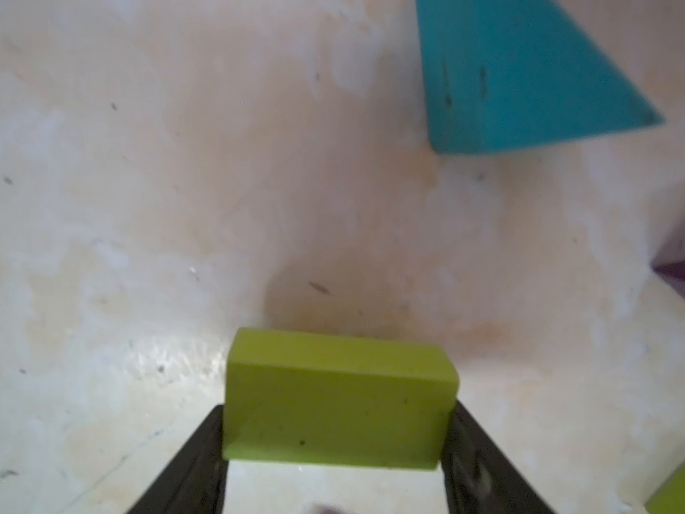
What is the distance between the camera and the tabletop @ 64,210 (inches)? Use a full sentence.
The distance between the lens and the tabletop @ 64,210 is 3 inches.

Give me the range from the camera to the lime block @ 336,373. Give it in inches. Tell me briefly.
The scene depth at the lime block @ 336,373 is 3 inches.

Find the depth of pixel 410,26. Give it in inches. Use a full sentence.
Relative to the camera, pixel 410,26 sits at a depth of 3 inches.

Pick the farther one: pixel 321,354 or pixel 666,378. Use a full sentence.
Comparing how far pixel 321,354 and pixel 666,378 are from the camera, the farther is pixel 666,378.

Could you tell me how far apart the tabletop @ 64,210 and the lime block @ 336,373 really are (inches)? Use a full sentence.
A string stretched from the tabletop @ 64,210 to the lime block @ 336,373 would measure 3 inches.

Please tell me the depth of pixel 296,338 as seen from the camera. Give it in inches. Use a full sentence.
Seen from the camera, pixel 296,338 lies at a depth of 4 inches.

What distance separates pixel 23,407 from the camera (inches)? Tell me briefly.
Pixel 23,407 appears at a camera distance of 4 inches.

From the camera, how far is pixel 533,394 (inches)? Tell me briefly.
Pixel 533,394 has a depth from the camera of 5 inches.

